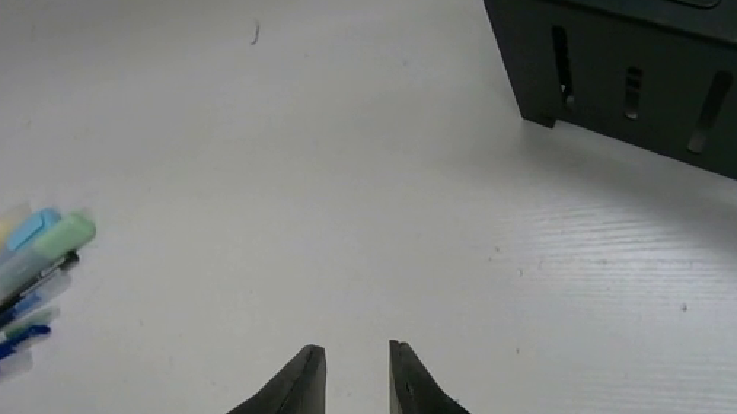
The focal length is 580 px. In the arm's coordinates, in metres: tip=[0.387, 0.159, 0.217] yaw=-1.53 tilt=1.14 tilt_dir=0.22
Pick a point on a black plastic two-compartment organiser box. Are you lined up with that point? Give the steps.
Black plastic two-compartment organiser box: pixel (683, 44)
Going straight down, the gripper lands at: (496, 388)
Error right in the picture ≈ 0.095 m
Error up in the picture ≈ 0.106 m
Picture right, in the arm's axes = (cos(yaw), sin(yaw)) = (cos(-1.53), sin(-1.53)) = (0.041, -0.999)
Picture up, in the arm's axes = (-sin(yaw), cos(yaw)) = (0.999, 0.041)
Move = error right × picture right + error up × picture up = 0.095 × (0.041, -0.999) + 0.106 × (0.999, 0.041) = (0.110, -0.091) m
Goal = tip + move = (0.387, 0.159) + (0.110, -0.091) = (0.497, 0.068) m
Length of the move = √(0.110² + (-0.091)²) = 0.143 m
Lined up (within 0.02 m)? 0.143 ≥ 0.02, so no
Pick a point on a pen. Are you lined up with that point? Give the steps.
Pen: pixel (72, 257)
Going straight down, the gripper lands at: (496, 388)
Error right in the picture ≈ -0.324 m
Error up in the picture ≈ 0.111 m
Picture right, in the arm's axes = (cos(yaw), sin(yaw)) = (cos(-1.53), sin(-1.53)) = (0.041, -0.999)
Picture up, in the arm's axes = (-sin(yaw), cos(yaw)) = (0.999, 0.041)
Move = error right × picture right + error up × picture up = -0.324 × (0.041, -0.999) + 0.111 × (0.999, 0.041) = (0.098, 0.328) m
Goal = tip + move = (0.387, 0.159) + (0.098, 0.328) = (0.485, 0.487) m
Length of the move = √(0.098² + 0.328²) = 0.342 m
Lined up (within 0.02 m)? 0.342 ≥ 0.02, so no
